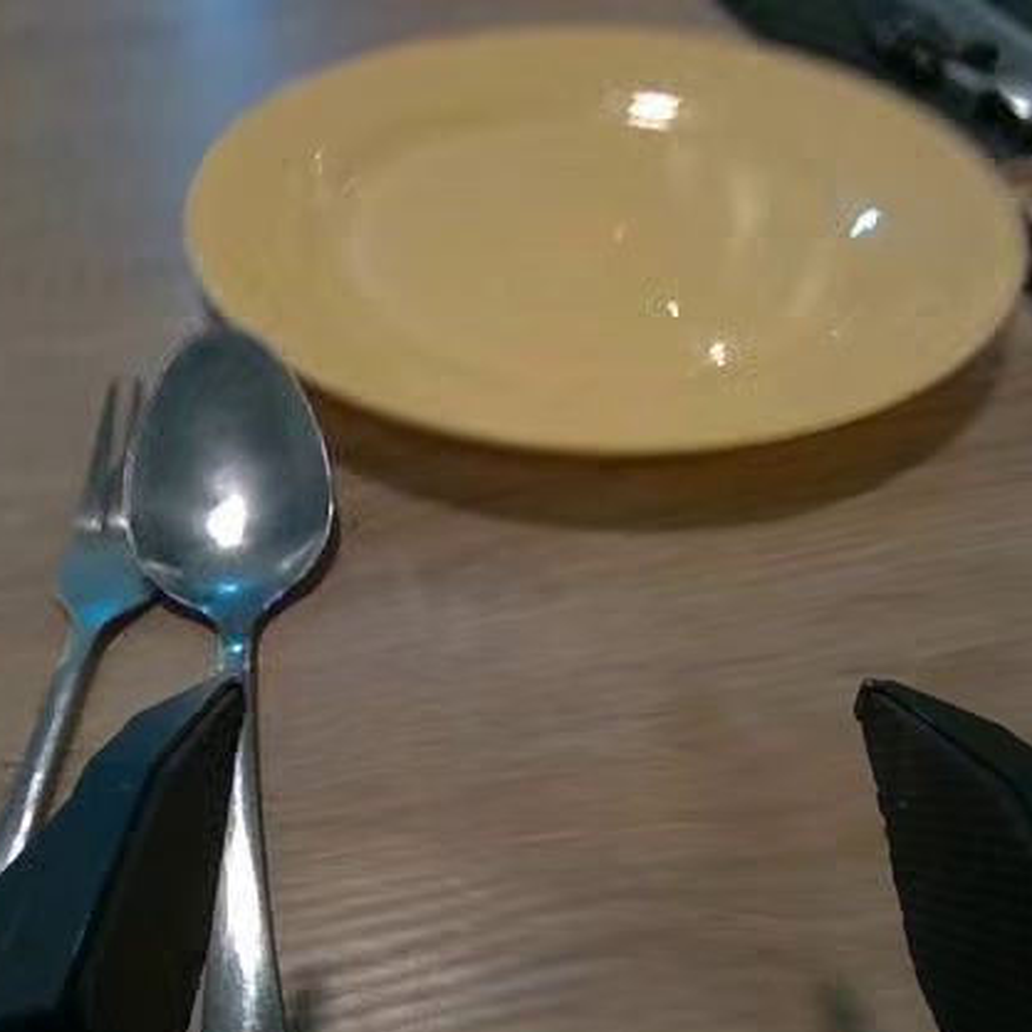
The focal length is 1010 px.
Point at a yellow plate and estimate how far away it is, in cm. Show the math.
Pixel: (493, 295)
Opposite edges: (186, 216), (1024, 266)
Size in pixels = sqrt((1024 - 186)^2 + (266 - 216)^2) = 839 px
Real size: about 17.8 cm
Depth = focal length * real size / size in pixels = 1010 * 17.8 / 839 = 21.4 cm
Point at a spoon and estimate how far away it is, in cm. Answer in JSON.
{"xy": [228, 468], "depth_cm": 17.3}
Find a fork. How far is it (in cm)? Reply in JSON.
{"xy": [102, 587], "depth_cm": 16.4}
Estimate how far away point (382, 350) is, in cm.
19.5
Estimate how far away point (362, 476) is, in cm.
18.4
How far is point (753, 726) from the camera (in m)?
0.147
